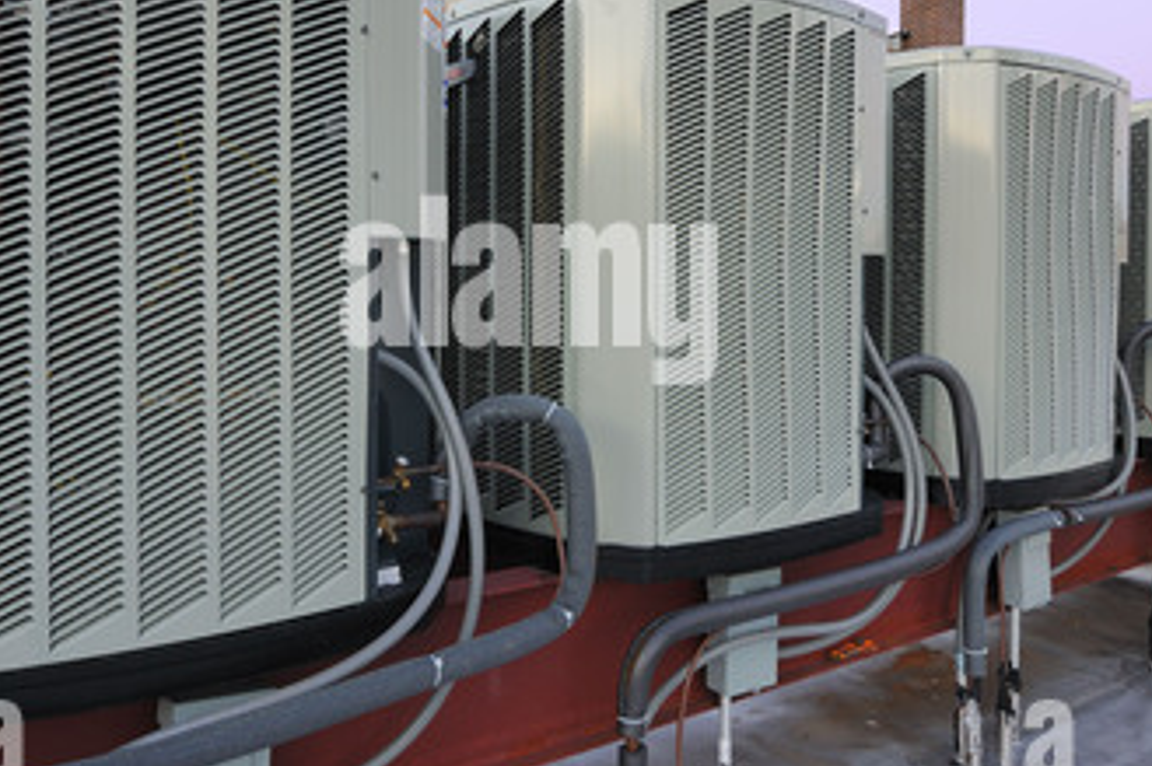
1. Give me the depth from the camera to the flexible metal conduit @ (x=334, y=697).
The depth is 141.5cm.
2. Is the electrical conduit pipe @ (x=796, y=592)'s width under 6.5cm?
yes
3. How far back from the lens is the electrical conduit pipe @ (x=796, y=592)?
It's roughly 197.9cm from the lens.
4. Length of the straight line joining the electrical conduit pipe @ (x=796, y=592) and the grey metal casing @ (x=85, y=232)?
roughly 128.9cm
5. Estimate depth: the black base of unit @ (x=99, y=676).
Roughly 129.3cm from the viewpoint.
